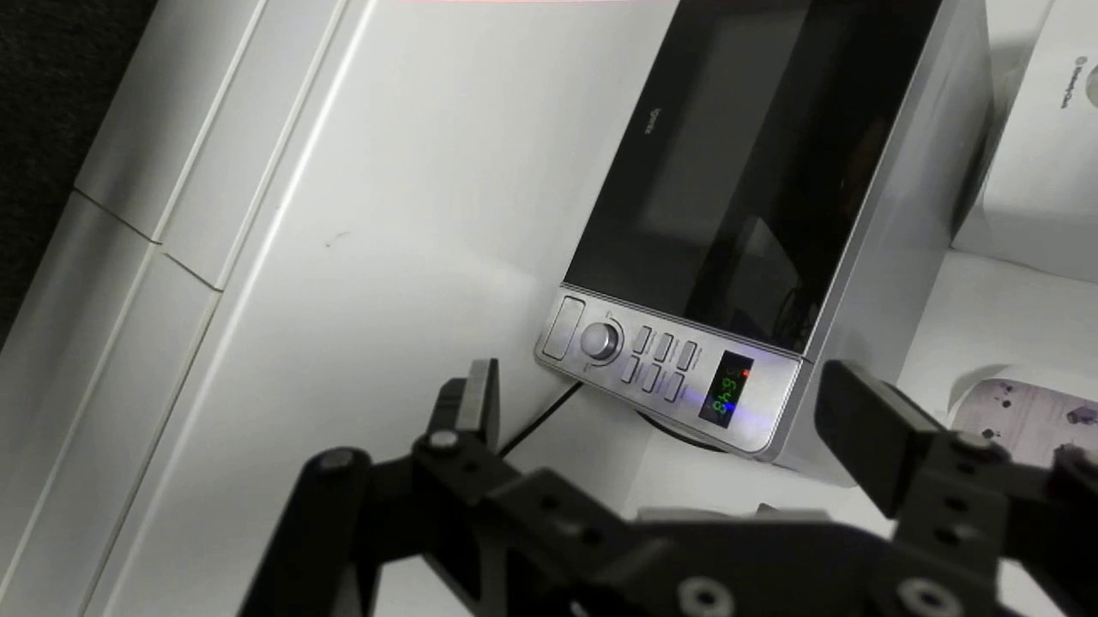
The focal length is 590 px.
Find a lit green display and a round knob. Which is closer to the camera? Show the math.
Lit green display: at (727, 390), depth: about 43.7 cm
Round knob: at (598, 340), depth: about 51.2 cm
Depths: 43.7 < 51.2
Answer: lit green display
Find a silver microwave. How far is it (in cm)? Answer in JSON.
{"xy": [891, 224], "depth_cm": 46.9}
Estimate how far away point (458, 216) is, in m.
0.484
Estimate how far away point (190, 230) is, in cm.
50.0
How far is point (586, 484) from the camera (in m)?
0.717
